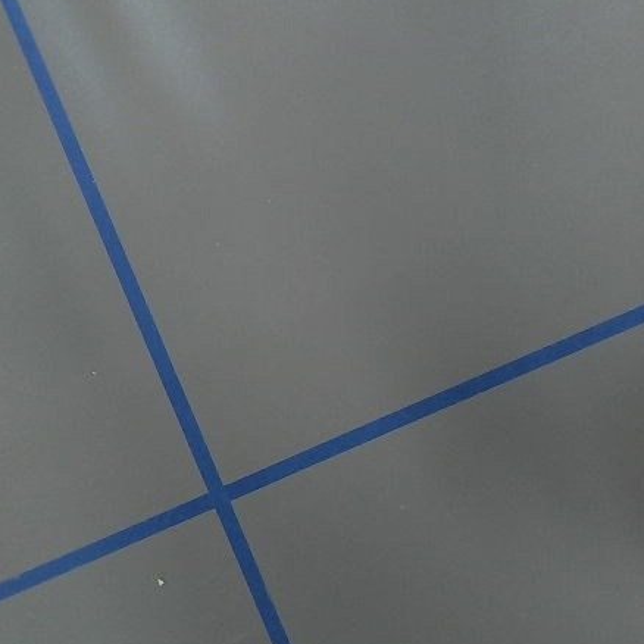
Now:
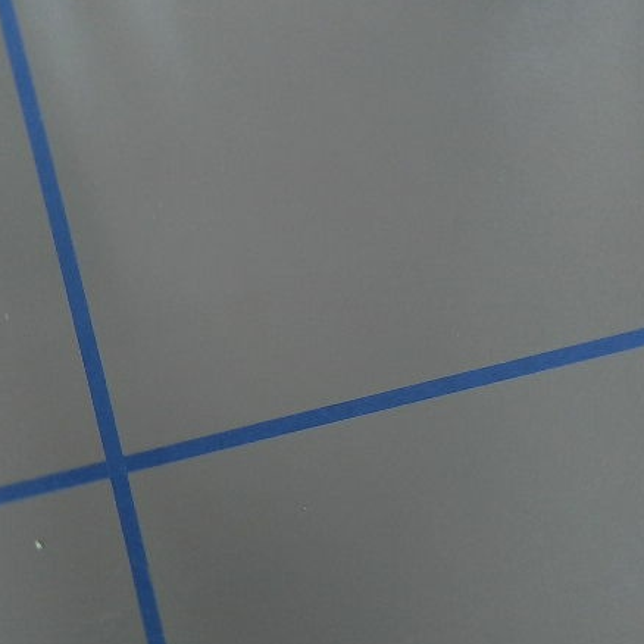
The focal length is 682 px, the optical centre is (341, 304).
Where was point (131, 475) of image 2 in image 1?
[234, 502]
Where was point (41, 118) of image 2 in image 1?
[94, 183]
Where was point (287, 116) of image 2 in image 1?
[322, 141]
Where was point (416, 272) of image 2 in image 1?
[469, 267]
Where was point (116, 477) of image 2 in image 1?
[221, 506]
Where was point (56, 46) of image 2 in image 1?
[95, 114]
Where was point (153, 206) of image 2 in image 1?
[211, 248]
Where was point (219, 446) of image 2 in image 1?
[312, 461]
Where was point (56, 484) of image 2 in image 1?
[167, 522]
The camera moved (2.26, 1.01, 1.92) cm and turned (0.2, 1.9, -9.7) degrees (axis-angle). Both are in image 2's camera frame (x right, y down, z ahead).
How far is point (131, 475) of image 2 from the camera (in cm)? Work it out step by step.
In image 1: (234, 502)
Lens distortion: small
With the camera's turn undone = (234, 502) rotated by (-0.2, -1.9, 9.7) degrees = (178, 483)
Disparity in x = 178 - 131 = 47 px
Pixels from centre = 178 - 341 = -163 px
Depth = (focal length · move right - pixels from centre · move ahead) / disparity = (682 · 2.26 - (-163) · 1.92) / 47 = (1541.32 - (-312.96)) / 47 = 1854.28 / 47 = 39.5 cm
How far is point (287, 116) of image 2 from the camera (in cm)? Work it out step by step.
In image 1: (322, 141)
Lens distortion: small
With the camera's turn undone = (322, 141) rotated by (-0.2, -1.9, 9.7) degrees = (327, 141)
Disparity in x = 327 - 287 = 40 px
Pixels from centre = 327 - 341 = -14 px
Depth = (focal length · move right - pixels from centre · move ahead) / disparity = (682 · 2.26 - (-14) · 1.92) / 40 = (1541.32 - (-26.88)) / 40 = 1568.2 / 40 = 39.2 cm
